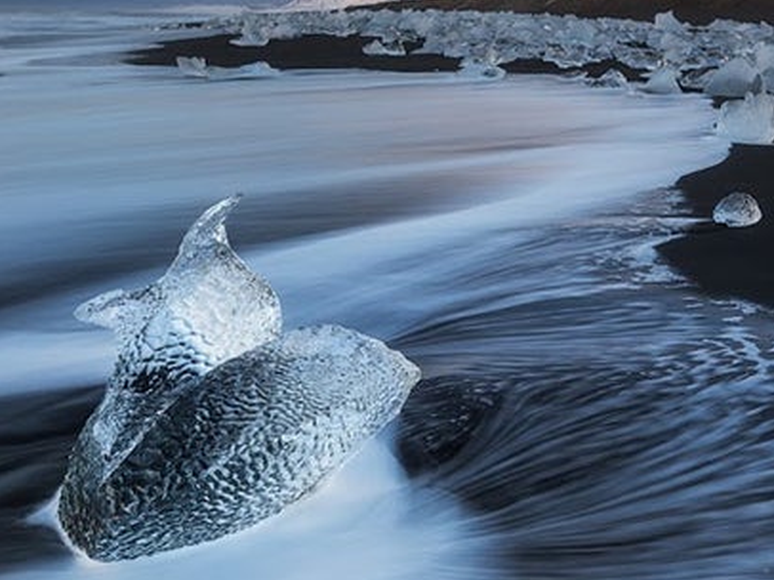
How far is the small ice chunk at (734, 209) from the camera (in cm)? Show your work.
Opposite edges: (712, 213), (763, 213)
Actual span ≈ 18.5 cm
Span in pixels = 763 - 712 = 51 px
Focal length ≈ 1120 px
Depth = focal length × actual span / span in pixels = 1120 × 18.5 / 51 = 406.3 cm
